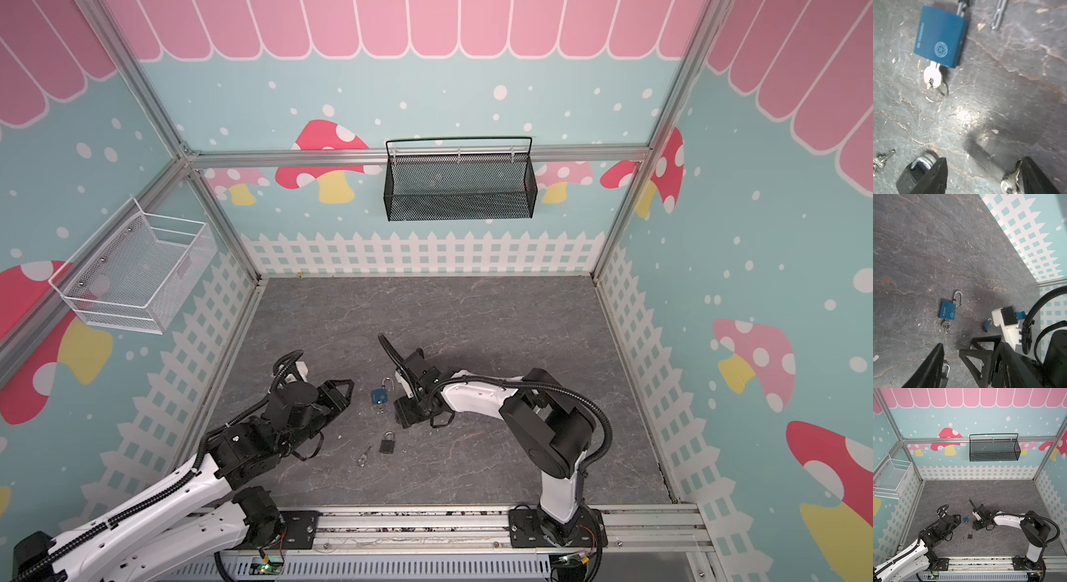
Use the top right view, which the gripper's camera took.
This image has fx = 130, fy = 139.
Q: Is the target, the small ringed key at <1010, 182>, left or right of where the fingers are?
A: right
